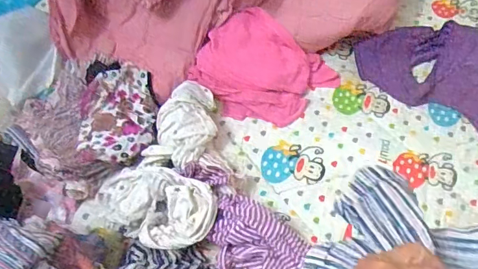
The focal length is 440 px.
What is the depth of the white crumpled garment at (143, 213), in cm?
91.1
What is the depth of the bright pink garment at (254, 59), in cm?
112.8
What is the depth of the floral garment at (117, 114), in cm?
102.8
